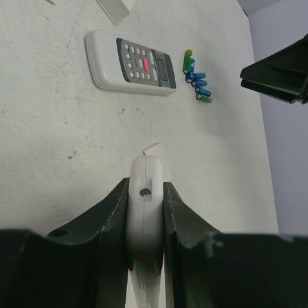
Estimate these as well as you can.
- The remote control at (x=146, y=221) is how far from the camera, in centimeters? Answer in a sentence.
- The camera sees the remote control at (x=146, y=221) at a depth of 8.6 centimeters.
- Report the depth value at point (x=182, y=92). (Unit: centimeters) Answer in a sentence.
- Point (x=182, y=92) is at a depth of 37.4 centimeters.
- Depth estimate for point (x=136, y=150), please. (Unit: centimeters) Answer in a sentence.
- From the viewpoint of this photo, point (x=136, y=150) is 27.0 centimeters away.
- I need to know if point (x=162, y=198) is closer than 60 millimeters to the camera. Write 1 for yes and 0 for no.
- 0
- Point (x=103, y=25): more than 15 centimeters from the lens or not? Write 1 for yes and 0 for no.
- 1
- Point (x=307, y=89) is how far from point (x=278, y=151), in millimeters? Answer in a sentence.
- The vector from point (x=278, y=151) to point (x=307, y=89) has a length of 501 millimeters.
